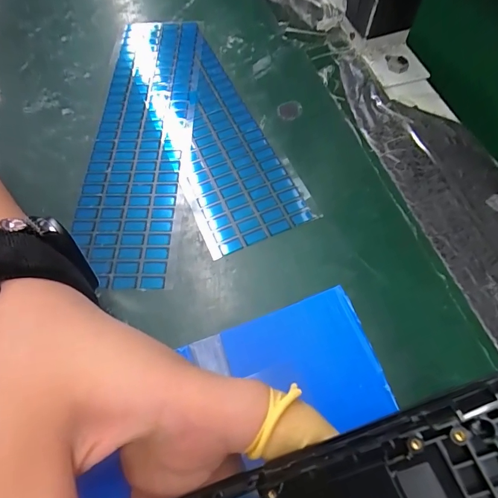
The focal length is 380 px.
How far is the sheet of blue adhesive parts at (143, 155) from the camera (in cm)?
27.2
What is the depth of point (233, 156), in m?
0.277
